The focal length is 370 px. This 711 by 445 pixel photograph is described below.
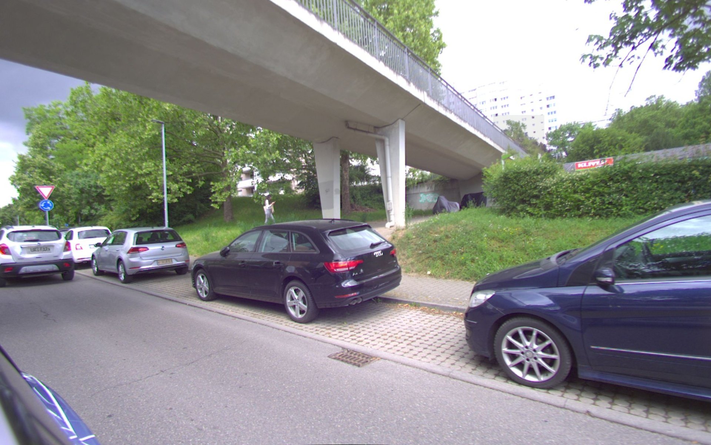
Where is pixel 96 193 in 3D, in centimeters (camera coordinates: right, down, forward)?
(-1994, -213, 2909)

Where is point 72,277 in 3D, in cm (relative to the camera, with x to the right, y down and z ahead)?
(-803, 157, 1069)

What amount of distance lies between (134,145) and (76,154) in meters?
13.7

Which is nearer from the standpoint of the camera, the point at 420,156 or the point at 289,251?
the point at 289,251

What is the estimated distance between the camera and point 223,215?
99.8ft

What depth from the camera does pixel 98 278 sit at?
11118 millimetres

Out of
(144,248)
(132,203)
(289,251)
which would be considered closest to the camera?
(289,251)

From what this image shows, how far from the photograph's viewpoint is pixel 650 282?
8.92ft

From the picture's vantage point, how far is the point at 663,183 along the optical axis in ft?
24.4

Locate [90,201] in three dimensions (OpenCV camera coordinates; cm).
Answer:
(-2022, -149, 2875)

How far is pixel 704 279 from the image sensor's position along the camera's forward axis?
2499mm

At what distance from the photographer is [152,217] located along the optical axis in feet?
91.9

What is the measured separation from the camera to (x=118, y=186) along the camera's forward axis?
22.4 meters

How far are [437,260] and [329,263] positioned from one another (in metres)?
4.08

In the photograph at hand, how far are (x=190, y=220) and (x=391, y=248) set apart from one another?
86.3ft

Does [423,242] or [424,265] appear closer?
[424,265]

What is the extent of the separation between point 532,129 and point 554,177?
4.93 feet

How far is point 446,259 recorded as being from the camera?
27.7ft

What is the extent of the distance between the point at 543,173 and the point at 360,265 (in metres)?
6.23

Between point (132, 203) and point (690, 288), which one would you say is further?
point (132, 203)

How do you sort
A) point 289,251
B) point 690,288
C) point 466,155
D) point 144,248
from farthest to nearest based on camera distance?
point 466,155 → point 144,248 → point 289,251 → point 690,288

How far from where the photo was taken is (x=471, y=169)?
27.8m

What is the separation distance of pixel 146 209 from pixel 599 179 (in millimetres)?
29425
